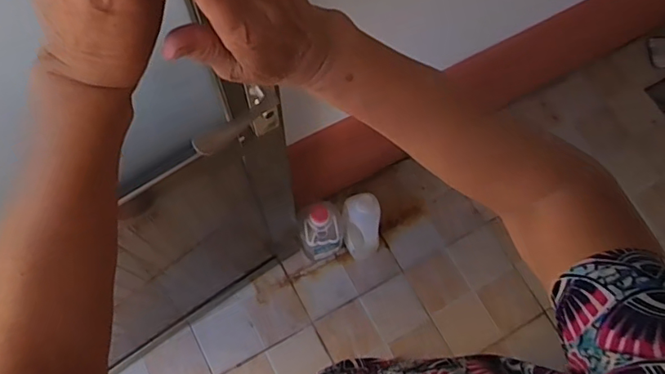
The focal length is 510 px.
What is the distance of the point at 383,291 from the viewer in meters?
1.484

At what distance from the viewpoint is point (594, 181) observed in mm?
359

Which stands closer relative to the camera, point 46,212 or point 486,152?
point 46,212

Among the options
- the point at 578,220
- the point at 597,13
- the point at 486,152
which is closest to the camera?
the point at 578,220

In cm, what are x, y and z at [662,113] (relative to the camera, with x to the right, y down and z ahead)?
(114.7, -25.7, 176.5)

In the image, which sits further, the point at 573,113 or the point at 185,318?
the point at 573,113

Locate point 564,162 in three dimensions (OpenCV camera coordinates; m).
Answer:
(0.169, -0.018, 0.370)

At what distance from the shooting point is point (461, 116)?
0.389 m

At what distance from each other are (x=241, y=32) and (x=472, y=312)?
4.566 feet

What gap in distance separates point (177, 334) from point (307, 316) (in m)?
0.363

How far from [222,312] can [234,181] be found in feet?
1.235

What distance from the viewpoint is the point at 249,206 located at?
1504 millimetres

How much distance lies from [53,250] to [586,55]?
1.784m

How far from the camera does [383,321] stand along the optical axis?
146.1cm

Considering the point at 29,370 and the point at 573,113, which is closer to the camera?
the point at 29,370

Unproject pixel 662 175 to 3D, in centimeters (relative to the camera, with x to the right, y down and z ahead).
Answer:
(110.7, -3.7, 170.2)

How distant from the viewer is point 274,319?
1452 mm

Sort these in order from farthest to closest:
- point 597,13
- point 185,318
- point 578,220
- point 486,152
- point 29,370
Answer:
point 597,13
point 185,318
point 486,152
point 578,220
point 29,370

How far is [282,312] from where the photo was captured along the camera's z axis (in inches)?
57.39

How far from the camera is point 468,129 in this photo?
39.1 centimetres

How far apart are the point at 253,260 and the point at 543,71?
3.653 ft

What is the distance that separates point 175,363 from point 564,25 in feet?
5.105

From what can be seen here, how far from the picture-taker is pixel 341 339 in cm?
144.0
